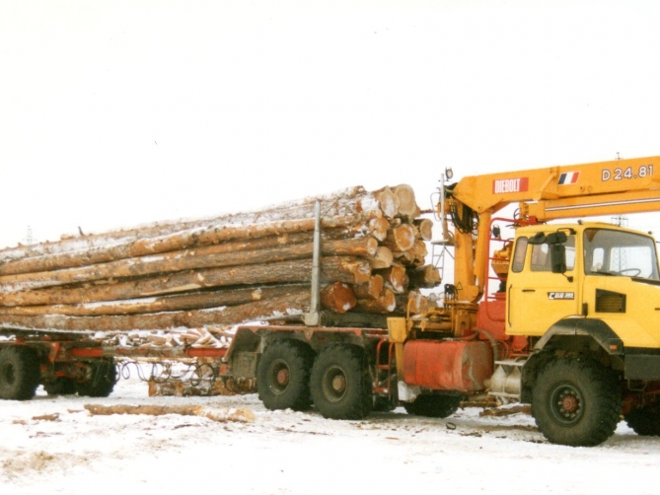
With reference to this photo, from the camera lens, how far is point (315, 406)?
48.0 ft

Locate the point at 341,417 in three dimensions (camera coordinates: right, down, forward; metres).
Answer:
(0.18, 2.63, 13.51)

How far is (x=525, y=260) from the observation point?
38.2 ft

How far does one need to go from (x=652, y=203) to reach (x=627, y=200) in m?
0.33

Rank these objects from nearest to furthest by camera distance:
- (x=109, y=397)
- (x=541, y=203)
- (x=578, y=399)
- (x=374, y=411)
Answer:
(x=578, y=399) < (x=541, y=203) < (x=374, y=411) < (x=109, y=397)

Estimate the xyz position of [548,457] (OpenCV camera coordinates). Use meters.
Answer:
(2.40, 2.31, 9.59)

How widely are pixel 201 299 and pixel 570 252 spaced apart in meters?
7.38

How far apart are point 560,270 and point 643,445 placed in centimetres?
242

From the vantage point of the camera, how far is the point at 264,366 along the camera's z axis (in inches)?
580

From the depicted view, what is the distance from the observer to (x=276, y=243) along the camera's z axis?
14943mm

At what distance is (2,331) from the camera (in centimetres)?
1987

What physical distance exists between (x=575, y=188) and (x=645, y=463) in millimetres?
4305

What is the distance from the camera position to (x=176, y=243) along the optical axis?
1634 cm

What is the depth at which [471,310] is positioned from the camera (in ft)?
42.8

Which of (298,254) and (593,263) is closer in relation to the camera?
(593,263)

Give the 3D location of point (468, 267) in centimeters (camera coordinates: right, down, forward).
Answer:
(211, 31, 1336)

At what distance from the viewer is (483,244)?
13.1 meters

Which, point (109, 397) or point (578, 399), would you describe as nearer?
point (578, 399)

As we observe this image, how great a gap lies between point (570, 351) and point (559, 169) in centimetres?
276

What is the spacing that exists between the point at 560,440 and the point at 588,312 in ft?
5.30

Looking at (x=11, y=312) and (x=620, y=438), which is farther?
(x=11, y=312)

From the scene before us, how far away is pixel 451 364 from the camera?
12156mm

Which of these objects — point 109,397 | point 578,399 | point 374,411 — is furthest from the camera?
point 109,397
